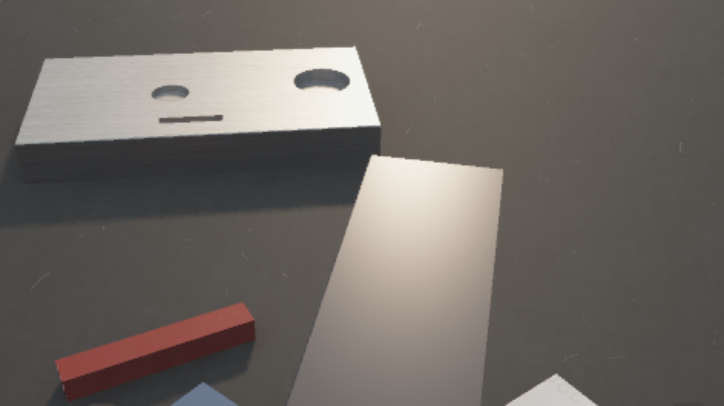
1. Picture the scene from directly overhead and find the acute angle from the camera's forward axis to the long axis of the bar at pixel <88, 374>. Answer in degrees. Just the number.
62
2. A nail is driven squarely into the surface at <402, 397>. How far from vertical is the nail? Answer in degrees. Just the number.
0
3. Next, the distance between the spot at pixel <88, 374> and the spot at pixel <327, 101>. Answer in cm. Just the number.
23
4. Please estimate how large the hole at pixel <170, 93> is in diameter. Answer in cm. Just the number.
2
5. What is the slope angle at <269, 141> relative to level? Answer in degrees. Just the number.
90
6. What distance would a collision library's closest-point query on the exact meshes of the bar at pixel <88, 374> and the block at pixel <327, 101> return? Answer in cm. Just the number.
13
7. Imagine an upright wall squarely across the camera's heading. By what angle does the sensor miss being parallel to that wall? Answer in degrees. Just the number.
34
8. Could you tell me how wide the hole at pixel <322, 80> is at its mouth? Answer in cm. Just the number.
3
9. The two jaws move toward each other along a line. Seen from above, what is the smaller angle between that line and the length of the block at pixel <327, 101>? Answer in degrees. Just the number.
9
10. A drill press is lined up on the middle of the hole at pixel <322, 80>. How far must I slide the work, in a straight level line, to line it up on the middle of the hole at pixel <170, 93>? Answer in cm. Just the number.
9
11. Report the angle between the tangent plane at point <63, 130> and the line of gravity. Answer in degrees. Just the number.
90
